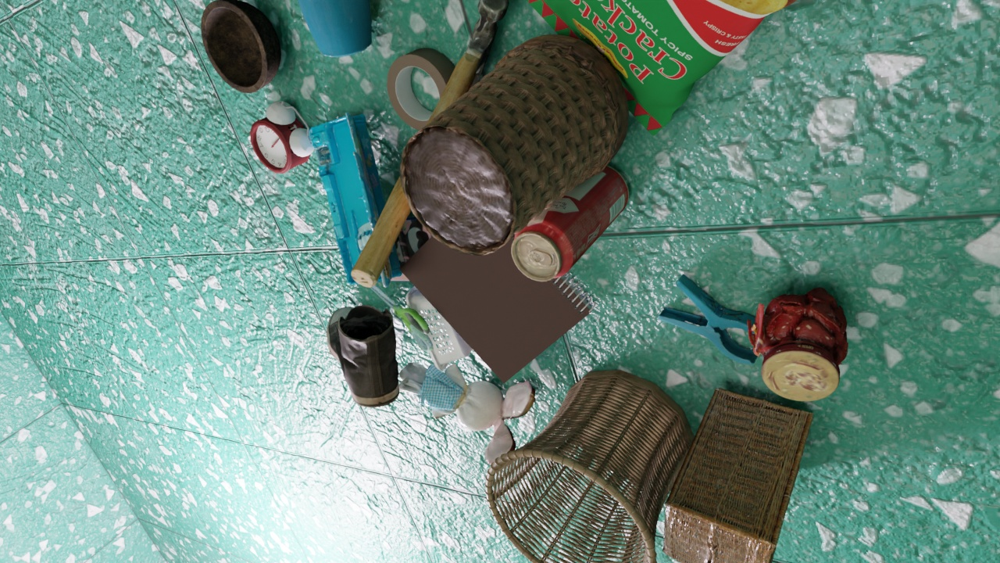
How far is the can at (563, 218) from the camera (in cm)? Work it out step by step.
Edge pixels: (518, 270), (624, 180)
Physical span ≈ 14.7 cm
Span in pixels = √((624 − 518)² + (270 − 180)²) = 139 px
Focal length ≈ 720 px
Depth = focal length × physical span / span in pixels = 720 × 14.7 / 139 = 76.1 cm
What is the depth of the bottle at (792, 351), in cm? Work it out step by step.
Edge pixels: (814, 288), (814, 400)
Physical span ≈ 11.4 cm
Span in pixels = 400 − 288 = 112 px
Depth = focal length × physical span / span in pixels = 720 × 11.4 / 112 = 73.3 cm
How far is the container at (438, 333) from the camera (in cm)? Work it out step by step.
Edge pixels: (408, 291), (465, 357)
Physical span ≈ 12.5 cm
Span in pixels = √((465 − 408)² + (357 − 291)²) = 87 px
Depth = focal length × physical span / span in pixels = 720 × 12.5 / 87 = 103.4 cm
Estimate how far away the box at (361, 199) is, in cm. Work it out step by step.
Edge pixels: (341, 117), (385, 285)
Physical span ≈ 23.3 cm
Span in pixels = √((385 − 341)² + (285 − 117)²) = 174 px
Depth = focal length × physical span / span in pixels = 720 × 23.3 / 174 = 96.4 cm
